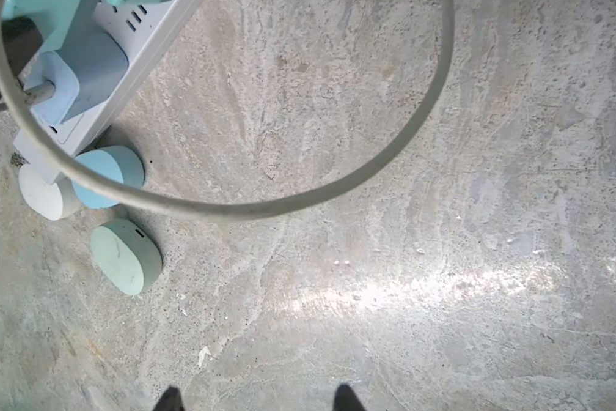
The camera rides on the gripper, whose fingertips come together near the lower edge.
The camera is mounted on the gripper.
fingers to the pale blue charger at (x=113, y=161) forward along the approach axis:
8 inches
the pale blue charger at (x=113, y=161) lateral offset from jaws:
left: 4 inches
